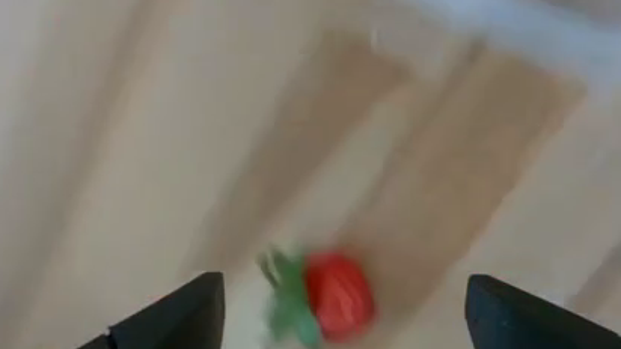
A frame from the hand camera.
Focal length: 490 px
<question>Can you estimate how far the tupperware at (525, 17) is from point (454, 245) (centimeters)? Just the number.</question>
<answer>8.3</answer>
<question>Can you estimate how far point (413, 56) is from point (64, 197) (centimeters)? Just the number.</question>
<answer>14.2</answer>
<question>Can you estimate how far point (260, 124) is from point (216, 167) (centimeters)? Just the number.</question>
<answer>2.3</answer>
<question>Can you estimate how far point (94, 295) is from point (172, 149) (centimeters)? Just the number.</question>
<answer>7.4</answer>
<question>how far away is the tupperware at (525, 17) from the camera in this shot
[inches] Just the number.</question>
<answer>6.5</answer>
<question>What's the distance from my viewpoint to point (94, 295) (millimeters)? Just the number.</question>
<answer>200</answer>
